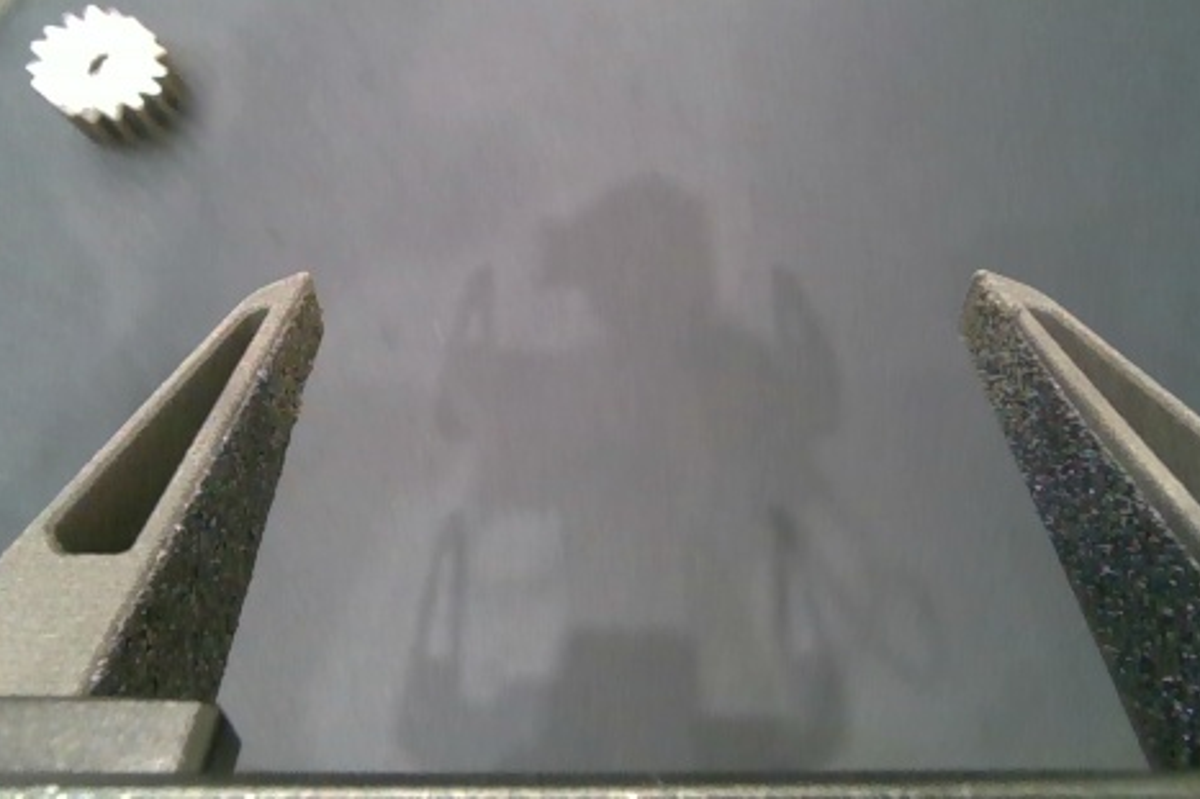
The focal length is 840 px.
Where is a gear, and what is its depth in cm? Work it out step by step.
Location: (104, 78)
Edges: (69, 119), (146, 29)
Size in pixels = √((146 − 69)² + (119 − 29)²) = 118 px
Physical size ≈ 4.2 cm
Depth = focal length × physical size ÷ size in pixels = 840 × 4.2 ÷ 118 = 29.9 cm
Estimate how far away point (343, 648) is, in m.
0.258
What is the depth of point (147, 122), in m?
0.303
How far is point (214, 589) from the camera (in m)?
0.087
